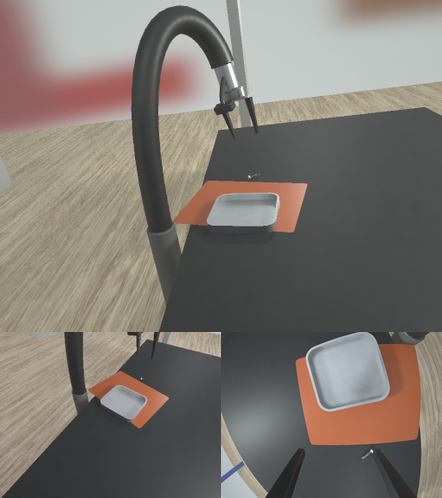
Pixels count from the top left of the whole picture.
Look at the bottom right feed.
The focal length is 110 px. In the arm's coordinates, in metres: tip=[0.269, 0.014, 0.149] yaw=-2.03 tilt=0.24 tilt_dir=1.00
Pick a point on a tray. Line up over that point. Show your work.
Tray: pixel (347, 372)
Going straight down, the gripper lands at: (352, 408)
Offset right in the image ~ -0.020 m
Offset up in the image ~ 0.108 m
Image right, in the arm's axes = (cos(yaw), sin(yaw)) = (cos(-2.03), sin(-2.03)) = (-0.443, -0.896)
Image up, in the arm's axes = (-sin(yaw), cos(yaw)) = (0.896, -0.443)
Move = offset right * image right + offset up * image up = -0.020 * (-0.443, -0.896) + 0.108 * (0.896, -0.443) = (0.106, -0.030) m
Target = tip + move = (0.269, 0.014) + (0.106, -0.030) = (0.375, -0.016) m
Distance to move = sqrt(0.106**2 + (-0.030)**2) = 0.110 m
Lined up to begin with (within 0.02 m)? 0.110 >= 0.02, so no
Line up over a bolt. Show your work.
Bolt: pixel (368, 453)
Going straight down, the gripper lands at: (352, 408)
Offset right in the image ~ 0.070 m
Offset up in the image ~ -0.151 m
Image right, in the arm's axes = (cos(yaw), sin(yaw)) = (cos(-2.03), sin(-2.03)) = (-0.443, -0.896)
Image up, in the arm's axes = (-sin(yaw), cos(yaw)) = (0.896, -0.443)
Move = offset right * image right + offset up * image up = 0.070 * (-0.443, -0.896) + (-0.151) * (0.896, -0.443) = (-0.166, 0.004) m
Target = tip + move = (0.269, 0.014) + (-0.166, 0.004) = (0.103, 0.018) m
Distance to move = sqrt((-0.166)**2 + 0.004**2) = 0.166 m
Lined up to begin with (within 0.02 m)? 0.166 >= 0.02, so no
